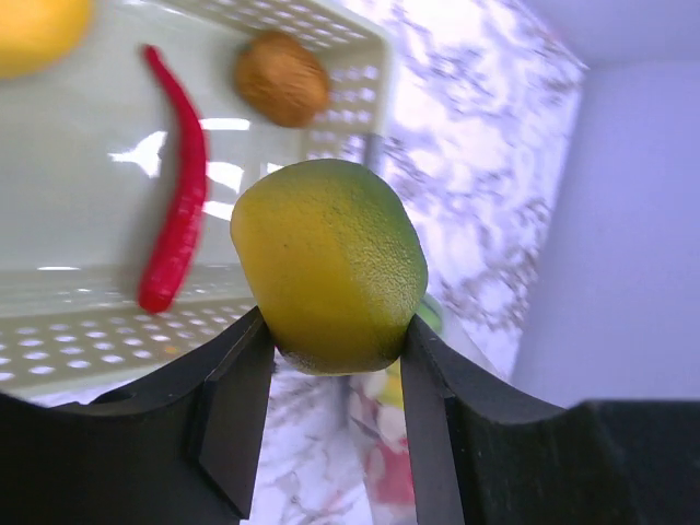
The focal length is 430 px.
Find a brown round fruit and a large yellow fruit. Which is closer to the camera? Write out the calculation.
Brown round fruit: at (280, 79), depth ~ 27.1 cm
Large yellow fruit: at (324, 235), depth ~ 11.2 cm
Comparison: 11.2 < 27.1
Closer: large yellow fruit
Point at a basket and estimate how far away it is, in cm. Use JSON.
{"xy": [85, 152], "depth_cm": 24.3}
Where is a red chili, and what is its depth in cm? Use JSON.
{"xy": [176, 245], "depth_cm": 26.6}
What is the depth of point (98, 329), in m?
0.244
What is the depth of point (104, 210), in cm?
25.8
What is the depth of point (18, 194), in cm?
22.7
